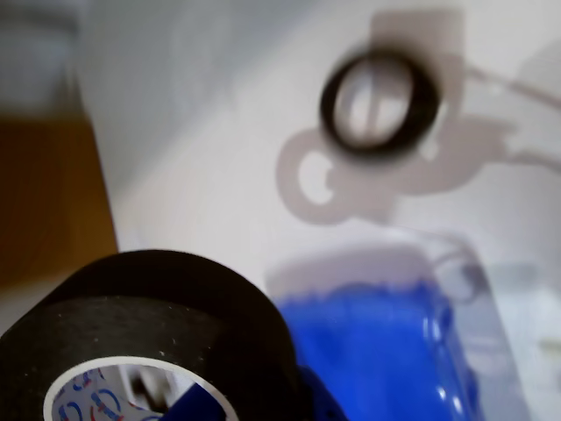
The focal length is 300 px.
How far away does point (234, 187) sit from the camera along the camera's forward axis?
32.4 centimetres

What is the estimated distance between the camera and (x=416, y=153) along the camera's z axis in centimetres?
20.4

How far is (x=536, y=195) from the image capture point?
169 mm

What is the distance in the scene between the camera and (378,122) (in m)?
0.215

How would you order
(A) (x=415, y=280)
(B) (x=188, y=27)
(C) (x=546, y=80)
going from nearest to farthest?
1. (C) (x=546, y=80)
2. (A) (x=415, y=280)
3. (B) (x=188, y=27)

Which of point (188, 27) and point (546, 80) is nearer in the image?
point (546, 80)

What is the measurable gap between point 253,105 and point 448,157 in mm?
171

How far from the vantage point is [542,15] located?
0.151 metres

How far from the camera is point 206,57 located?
306mm

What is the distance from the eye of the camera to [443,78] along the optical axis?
7.29 inches

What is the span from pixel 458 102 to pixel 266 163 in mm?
161

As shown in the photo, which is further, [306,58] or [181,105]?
[181,105]

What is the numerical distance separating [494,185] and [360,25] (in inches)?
5.34

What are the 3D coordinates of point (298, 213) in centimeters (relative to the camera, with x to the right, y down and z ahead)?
(1.8, -0.1, 27.8)

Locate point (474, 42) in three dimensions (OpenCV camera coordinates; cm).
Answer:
(11.1, -9.8, 17.2)

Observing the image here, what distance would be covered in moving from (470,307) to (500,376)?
0.168 ft

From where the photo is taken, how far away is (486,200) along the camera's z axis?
18.4 centimetres

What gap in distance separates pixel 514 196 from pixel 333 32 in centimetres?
16.2

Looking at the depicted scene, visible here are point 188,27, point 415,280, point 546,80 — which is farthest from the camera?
point 188,27

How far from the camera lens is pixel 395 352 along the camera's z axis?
25.0cm

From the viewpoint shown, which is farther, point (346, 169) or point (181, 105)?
point (181, 105)

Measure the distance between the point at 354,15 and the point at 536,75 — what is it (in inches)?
4.63

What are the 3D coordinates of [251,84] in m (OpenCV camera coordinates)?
(-0.025, -0.119, 0.279)
